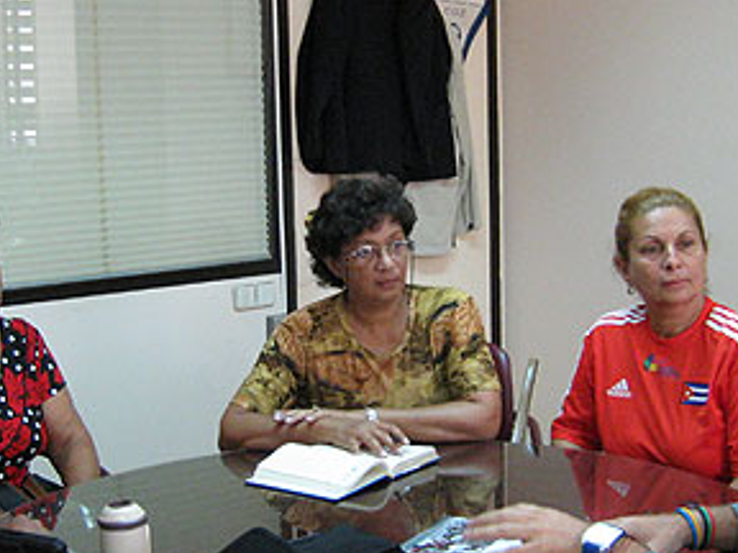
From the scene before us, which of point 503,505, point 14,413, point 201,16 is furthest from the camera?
point 201,16

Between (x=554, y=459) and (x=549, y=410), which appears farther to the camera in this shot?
(x=549, y=410)

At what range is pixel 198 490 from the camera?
263cm

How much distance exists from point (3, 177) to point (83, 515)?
78.6 inches

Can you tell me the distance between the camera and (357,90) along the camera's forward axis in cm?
494

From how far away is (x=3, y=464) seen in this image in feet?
9.93

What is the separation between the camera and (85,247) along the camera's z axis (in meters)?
4.47

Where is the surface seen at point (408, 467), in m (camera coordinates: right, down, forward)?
(0.08, 0.37, 2.69)

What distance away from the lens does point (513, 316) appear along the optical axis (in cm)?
555

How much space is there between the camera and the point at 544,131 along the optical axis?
17.5 feet

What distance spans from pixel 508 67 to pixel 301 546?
3.82m

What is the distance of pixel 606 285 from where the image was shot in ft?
16.9

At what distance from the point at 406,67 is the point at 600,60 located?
2.34 ft

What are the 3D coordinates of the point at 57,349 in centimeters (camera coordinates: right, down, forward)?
(-96, 22, 437)

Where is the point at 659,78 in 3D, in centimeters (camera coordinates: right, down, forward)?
(102, -70, 486)

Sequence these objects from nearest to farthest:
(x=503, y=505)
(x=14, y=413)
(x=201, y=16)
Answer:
1. (x=503, y=505)
2. (x=14, y=413)
3. (x=201, y=16)

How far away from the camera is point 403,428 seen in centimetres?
293

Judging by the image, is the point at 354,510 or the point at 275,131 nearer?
the point at 354,510

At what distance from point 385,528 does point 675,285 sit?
2.71ft

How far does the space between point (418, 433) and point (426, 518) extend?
58 centimetres

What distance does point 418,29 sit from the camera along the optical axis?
16.6ft

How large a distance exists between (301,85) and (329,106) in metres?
0.12

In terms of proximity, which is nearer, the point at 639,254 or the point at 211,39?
the point at 639,254
